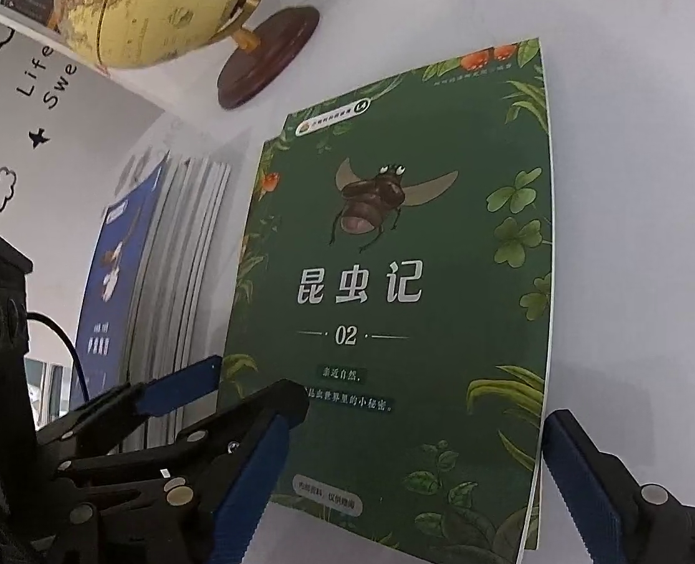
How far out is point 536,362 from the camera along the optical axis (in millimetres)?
107

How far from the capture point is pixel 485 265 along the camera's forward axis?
12.9cm

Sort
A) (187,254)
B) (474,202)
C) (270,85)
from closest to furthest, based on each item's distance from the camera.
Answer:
1. (474,202)
2. (187,254)
3. (270,85)

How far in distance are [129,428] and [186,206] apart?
16.2 centimetres

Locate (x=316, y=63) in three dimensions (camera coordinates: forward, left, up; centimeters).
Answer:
(27.9, 3.2, 17.9)

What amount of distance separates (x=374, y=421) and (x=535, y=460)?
0.208ft

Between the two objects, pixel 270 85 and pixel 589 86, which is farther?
pixel 270 85

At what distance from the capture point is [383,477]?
0.434 feet

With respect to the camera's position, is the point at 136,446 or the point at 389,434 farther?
the point at 136,446

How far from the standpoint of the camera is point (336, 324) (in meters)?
0.167

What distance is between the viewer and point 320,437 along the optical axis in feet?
0.511

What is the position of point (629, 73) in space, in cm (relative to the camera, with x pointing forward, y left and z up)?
(11.7, -11.9, 9.8)

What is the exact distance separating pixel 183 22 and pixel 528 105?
267 mm

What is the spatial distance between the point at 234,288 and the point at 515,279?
0.582ft

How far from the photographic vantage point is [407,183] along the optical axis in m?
0.164

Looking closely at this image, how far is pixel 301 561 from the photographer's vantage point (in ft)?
0.490

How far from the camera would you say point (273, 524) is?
166mm

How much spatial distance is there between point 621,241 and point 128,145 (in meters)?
0.908

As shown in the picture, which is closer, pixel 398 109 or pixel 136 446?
pixel 398 109

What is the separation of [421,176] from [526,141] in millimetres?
48

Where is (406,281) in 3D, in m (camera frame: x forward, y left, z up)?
(0.149, -0.023, 0.000)

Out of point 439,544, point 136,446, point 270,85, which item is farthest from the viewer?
point 270,85

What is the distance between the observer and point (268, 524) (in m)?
0.168
